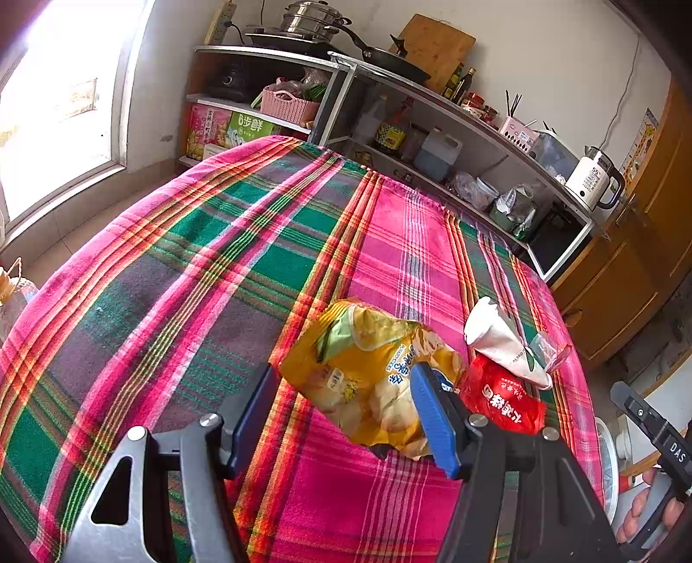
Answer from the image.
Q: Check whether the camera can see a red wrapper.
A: Yes
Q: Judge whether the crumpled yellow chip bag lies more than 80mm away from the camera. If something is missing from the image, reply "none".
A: Yes
